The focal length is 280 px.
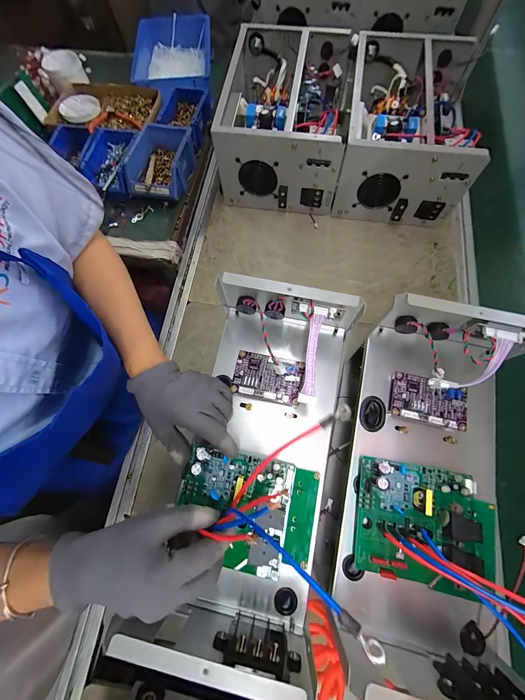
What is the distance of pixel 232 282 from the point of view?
329mm

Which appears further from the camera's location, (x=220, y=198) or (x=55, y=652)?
(x=220, y=198)

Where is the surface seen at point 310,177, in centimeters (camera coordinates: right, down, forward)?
(10.5, -37.3, 60.3)

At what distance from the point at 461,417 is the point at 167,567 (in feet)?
1.19

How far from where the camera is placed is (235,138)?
22.04 inches

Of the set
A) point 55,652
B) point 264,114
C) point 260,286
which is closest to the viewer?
point 260,286

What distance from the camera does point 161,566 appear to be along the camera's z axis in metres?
0.22

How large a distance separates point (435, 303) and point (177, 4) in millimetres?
1204

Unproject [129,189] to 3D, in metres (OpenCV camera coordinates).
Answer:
(-0.314, -0.379, 0.670)

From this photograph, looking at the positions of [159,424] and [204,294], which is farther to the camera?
[204,294]

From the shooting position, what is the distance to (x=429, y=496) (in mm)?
304

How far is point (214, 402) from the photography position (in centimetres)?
34.4

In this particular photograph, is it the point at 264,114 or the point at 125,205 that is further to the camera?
the point at 125,205

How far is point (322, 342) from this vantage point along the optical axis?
49.0 centimetres

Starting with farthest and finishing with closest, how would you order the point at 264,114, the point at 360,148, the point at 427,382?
1. the point at 264,114
2. the point at 360,148
3. the point at 427,382

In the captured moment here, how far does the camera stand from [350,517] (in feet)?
1.09

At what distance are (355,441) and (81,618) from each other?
545 mm

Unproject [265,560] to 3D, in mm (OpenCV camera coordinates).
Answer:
(4, 222, 291)

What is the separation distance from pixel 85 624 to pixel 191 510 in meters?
0.41

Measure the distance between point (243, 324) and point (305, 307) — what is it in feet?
0.54

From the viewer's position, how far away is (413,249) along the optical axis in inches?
25.84

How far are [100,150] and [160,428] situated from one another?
766 mm

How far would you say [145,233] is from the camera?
2.258ft
